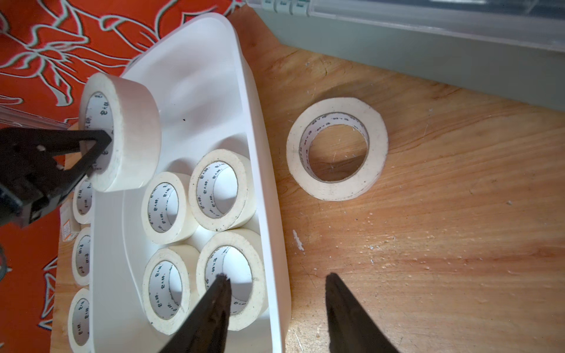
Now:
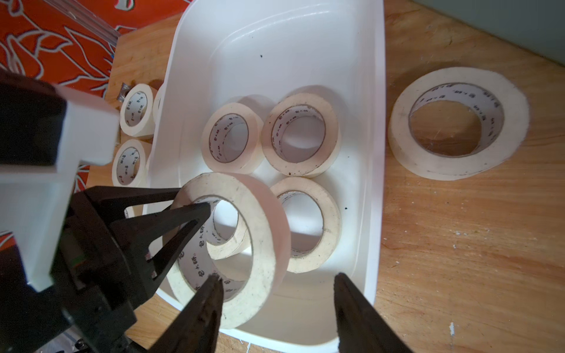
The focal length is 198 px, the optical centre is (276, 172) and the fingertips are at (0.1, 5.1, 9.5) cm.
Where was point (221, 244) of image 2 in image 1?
[172, 316]
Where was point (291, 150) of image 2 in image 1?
[222, 203]
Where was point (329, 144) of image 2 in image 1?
[242, 193]
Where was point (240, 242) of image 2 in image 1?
[187, 310]
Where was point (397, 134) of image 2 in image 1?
[293, 170]
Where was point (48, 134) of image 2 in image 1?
out of view
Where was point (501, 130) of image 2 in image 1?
[369, 147]
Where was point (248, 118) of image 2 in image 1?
[176, 184]
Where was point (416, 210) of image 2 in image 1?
[334, 234]
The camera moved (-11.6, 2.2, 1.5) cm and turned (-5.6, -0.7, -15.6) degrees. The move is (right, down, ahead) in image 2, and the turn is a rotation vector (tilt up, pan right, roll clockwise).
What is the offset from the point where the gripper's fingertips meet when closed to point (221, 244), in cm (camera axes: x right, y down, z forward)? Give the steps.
Same point in image 1: (172, 316)
Lens distortion: small
With the camera's turn undone = (172, 316) rotated by (5.6, 0.7, 15.6) degrees = (151, 258)
Disparity in x = 151 − 221 = -70 px
Pixels from centre = 151 − 276 = -125 px
Depth = (focal length × move right − pixels from centre × move ahead) / disparity = (198 × (-11.6) − (-125) × 1.5) / (-70) = (-2296.8 − (-187.5)) / (-70) = -2109.3 / (-70) = 30.1 cm
Right of the camera ≈ -8.4 cm
Down from the camera ≈ 10.2 cm
From the fingertips = (right, down, depth) − fingertips = (-8.4, 10.2, 30.1) − (0.1, 5.1, 9.5) = (-8.5, 5.1, 20.6) cm
Between the fingers? no
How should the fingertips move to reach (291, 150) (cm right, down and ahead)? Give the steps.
Same point in image 1: (222, 203)
Lens distortion: small
With the camera's turn undone = (222, 203) rotated by (5.6, 0.7, 15.6) degrees = (221, 168)
Disparity in x = 221 − 291 = -70 px
Pixels from centre = 221 − 276 = -55 px
Depth = (focal length × move right − pixels from centre × move ahead) / disparity = (198 × (-11.6) − (-55) × 1.5) / (-70) = (-2296.8 − (-82.5)) / (-70) = -2214.3 / (-70) = 31.6 cm
Right of the camera ≈ 2.4 cm
Down from the camera ≈ -3.3 cm
From the fingertips = (right, down, depth) − fingertips = (2.4, -3.3, 31.6) − (0.1, 5.1, 9.5) = (2.3, -8.4, 22.1) cm
Between the fingers? no
